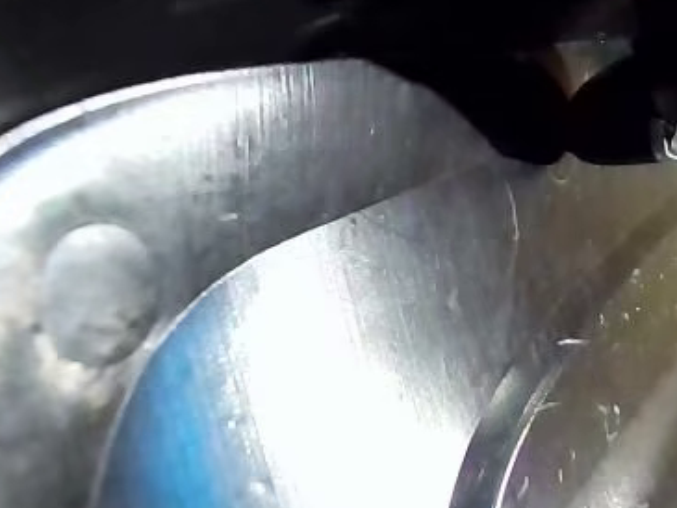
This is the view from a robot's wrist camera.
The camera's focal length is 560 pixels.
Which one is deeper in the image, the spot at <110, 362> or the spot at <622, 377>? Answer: The spot at <622, 377>
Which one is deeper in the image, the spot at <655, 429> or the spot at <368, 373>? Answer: The spot at <655, 429>
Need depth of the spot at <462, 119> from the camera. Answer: Approx. 92mm
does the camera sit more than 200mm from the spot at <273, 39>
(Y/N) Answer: N
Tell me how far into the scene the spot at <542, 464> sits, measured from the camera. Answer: Approx. 96mm
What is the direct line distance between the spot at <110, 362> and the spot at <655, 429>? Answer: Approx. 102mm
